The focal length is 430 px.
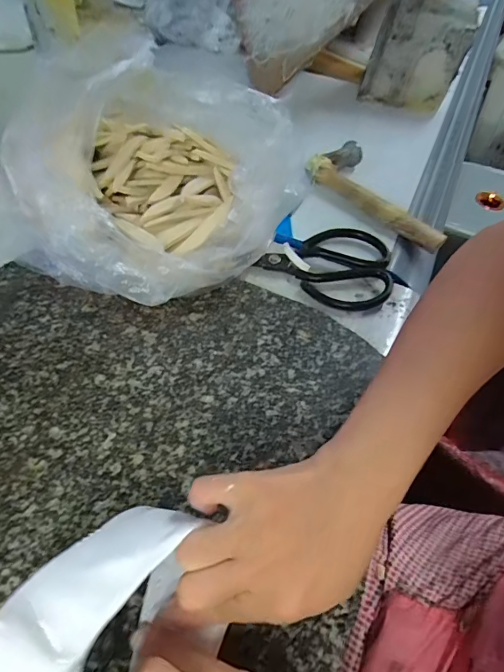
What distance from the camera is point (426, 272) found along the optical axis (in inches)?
18.13

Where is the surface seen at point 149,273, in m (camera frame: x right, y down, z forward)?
(-0.077, -0.047, 0.321)

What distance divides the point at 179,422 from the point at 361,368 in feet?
0.50

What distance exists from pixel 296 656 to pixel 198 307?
258mm

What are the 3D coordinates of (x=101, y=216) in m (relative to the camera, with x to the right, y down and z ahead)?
(-0.107, -0.085, 0.304)

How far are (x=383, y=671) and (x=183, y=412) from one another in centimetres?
24.2

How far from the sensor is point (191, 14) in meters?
0.70

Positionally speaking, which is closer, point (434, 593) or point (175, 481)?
point (175, 481)

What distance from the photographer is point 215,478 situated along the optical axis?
0.757 ft

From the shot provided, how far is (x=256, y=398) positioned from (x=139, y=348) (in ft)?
0.34

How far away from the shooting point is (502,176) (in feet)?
3.54

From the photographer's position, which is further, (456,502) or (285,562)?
(456,502)

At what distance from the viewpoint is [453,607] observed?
0.34 m

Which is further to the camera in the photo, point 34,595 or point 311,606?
point 311,606

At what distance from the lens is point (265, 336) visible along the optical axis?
1.195ft

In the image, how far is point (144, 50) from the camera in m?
0.27

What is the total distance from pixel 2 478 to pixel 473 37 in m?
0.68

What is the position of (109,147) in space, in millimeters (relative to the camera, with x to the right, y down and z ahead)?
(-132, -175, 396)

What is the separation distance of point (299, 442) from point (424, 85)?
55.2 cm

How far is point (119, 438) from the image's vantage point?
0.30 m

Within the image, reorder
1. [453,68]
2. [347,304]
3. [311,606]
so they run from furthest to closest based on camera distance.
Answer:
1. [453,68]
2. [347,304]
3. [311,606]

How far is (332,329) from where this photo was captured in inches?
14.72

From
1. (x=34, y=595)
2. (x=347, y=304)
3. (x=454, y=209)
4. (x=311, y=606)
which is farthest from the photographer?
(x=454, y=209)
